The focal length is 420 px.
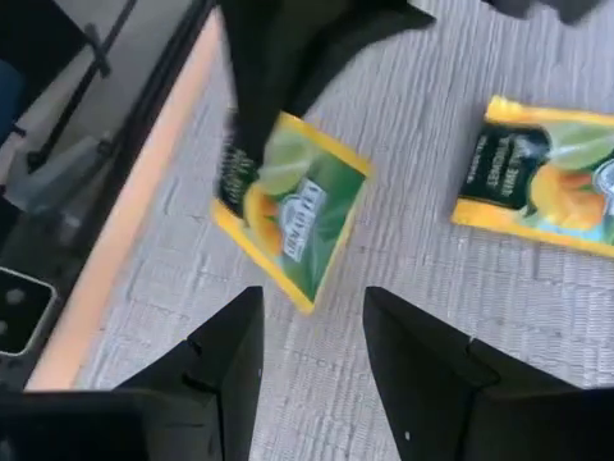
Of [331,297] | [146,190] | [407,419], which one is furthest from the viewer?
[146,190]

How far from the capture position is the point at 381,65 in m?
0.239

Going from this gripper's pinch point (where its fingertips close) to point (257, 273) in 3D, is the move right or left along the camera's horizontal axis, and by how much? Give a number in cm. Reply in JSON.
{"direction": "left", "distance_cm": 2.9}

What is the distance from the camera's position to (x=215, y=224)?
0.227 m

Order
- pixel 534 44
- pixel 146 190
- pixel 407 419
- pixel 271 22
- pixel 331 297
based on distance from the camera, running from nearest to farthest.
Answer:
pixel 407 419, pixel 271 22, pixel 331 297, pixel 534 44, pixel 146 190

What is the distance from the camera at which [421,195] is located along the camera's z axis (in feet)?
0.651

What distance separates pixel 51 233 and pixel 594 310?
27.3cm

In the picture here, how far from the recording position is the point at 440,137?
0.208 m

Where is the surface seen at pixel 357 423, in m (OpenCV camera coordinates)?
(0.020, 0.077, 0.166)

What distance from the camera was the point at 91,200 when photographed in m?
0.259

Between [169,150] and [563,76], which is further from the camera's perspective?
[169,150]

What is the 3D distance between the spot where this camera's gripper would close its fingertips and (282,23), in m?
0.082

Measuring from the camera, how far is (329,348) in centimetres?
18.1

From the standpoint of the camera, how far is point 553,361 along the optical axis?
0.512 feet

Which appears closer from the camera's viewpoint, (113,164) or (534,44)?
(534,44)

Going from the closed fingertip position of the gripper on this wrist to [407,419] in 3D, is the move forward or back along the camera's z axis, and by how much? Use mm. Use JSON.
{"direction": "back", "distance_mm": 30}

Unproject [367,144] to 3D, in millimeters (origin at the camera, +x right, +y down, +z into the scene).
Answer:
(31, -45, 219)

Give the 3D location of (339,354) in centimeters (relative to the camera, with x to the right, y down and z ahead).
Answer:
(1.4, 5.3, 17.9)

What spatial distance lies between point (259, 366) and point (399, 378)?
3.1 centimetres

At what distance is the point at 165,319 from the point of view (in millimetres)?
211

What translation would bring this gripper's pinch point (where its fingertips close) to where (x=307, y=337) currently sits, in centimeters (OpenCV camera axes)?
(-0.4, 2.9, 7.6)

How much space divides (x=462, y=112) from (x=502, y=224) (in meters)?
0.064

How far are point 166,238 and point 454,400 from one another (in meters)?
0.200

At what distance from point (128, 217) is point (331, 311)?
144mm

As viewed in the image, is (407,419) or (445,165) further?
(445,165)

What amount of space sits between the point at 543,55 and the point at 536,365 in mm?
150

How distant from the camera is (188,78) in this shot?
287mm
